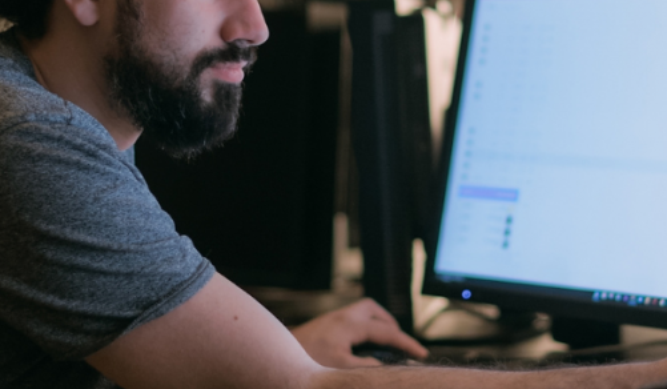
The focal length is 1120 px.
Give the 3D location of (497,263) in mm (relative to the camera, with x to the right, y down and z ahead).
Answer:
(178, 74, 1233)

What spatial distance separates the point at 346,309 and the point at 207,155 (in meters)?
0.57

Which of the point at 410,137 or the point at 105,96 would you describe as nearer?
the point at 105,96

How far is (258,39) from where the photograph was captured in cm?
117

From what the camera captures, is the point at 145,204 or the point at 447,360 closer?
the point at 145,204

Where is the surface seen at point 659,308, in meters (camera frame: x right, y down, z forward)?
(0.32, 0.11, 1.12)

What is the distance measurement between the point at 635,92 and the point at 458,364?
0.35 m

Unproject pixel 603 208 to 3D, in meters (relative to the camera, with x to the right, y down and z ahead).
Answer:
(0.28, 0.01, 1.16)

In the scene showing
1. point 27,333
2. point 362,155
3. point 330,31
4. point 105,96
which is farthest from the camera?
point 330,31

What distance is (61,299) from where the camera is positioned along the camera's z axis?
870 mm

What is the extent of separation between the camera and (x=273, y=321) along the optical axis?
35.9 inches

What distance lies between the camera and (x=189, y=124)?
119cm

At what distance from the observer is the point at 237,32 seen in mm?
1156

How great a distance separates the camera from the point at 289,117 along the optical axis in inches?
67.7

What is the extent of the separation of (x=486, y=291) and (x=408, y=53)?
0.36 m

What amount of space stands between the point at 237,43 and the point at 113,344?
0.41 metres

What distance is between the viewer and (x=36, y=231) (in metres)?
0.87

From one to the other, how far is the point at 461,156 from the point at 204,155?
609 mm

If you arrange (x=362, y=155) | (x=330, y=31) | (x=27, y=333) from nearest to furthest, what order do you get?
1. (x=27, y=333)
2. (x=362, y=155)
3. (x=330, y=31)

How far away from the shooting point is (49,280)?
869 mm

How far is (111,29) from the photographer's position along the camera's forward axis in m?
1.14

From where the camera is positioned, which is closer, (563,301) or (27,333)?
(27,333)

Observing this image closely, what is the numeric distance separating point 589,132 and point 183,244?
1.60 feet
